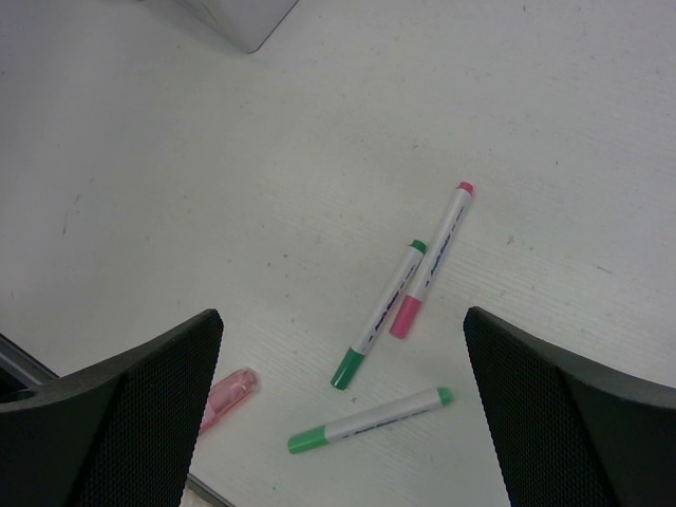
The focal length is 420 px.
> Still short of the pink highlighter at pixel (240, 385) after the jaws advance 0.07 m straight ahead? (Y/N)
N.
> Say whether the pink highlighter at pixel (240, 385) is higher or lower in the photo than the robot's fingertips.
Lower.
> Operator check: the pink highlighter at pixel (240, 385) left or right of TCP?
left
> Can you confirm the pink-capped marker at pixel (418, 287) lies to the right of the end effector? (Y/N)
Y.
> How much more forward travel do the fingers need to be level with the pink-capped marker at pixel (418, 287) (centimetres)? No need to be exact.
9
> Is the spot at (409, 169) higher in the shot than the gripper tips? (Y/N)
Y.
